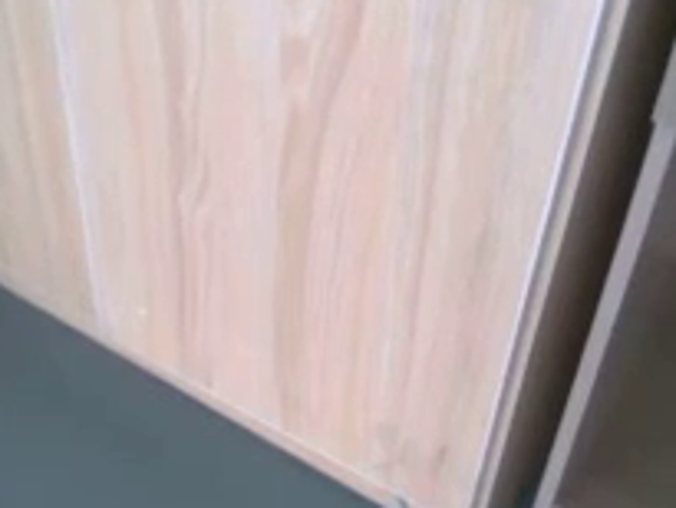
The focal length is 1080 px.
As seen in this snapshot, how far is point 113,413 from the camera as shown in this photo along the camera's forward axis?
114.7 cm

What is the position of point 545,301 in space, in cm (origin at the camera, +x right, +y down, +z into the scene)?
(14.9, 3.7, 80.4)

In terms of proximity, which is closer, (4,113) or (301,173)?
(301,173)

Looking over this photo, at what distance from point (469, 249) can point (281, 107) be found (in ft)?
0.56

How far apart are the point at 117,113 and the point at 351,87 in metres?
0.24

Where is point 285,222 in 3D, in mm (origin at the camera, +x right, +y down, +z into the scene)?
(-43, -23, 878)

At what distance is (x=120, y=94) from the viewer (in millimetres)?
897

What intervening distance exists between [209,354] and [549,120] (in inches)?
18.06

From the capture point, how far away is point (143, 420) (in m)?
1.14

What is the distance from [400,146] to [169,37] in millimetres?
197

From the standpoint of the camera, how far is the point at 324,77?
77.4 cm

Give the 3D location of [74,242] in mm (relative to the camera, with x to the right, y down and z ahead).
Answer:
(-256, -9, 1054)

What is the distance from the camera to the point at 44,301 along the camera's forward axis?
114.8 centimetres

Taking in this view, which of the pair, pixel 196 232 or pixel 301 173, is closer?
pixel 301 173

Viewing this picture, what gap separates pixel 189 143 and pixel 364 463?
340 millimetres

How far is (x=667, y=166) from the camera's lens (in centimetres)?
71.0

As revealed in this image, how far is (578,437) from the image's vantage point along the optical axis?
90.9 cm

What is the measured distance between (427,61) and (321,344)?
30.3 cm

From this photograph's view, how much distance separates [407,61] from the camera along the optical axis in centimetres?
73.3

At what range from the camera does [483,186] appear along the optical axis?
75.6 centimetres
